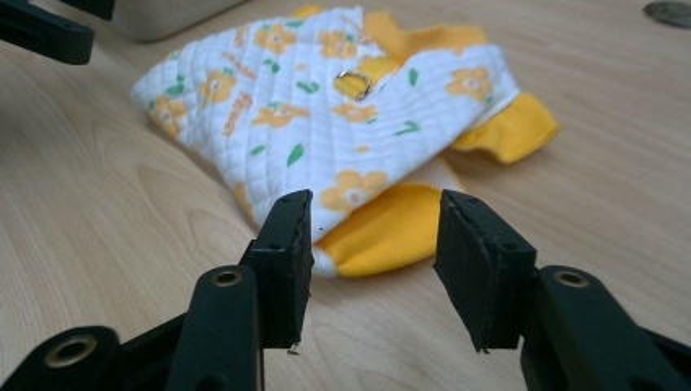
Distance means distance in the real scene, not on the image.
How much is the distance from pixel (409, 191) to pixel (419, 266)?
3.6 centimeters
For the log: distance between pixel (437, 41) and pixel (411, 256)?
15.3 centimeters
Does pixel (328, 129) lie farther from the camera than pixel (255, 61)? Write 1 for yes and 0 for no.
0
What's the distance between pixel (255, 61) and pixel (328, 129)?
8.9 centimeters
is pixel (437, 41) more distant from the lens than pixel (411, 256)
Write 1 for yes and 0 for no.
1
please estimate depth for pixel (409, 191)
17.3 centimeters
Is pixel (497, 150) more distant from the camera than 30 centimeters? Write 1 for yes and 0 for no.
0
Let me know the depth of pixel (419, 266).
17.0 centimeters
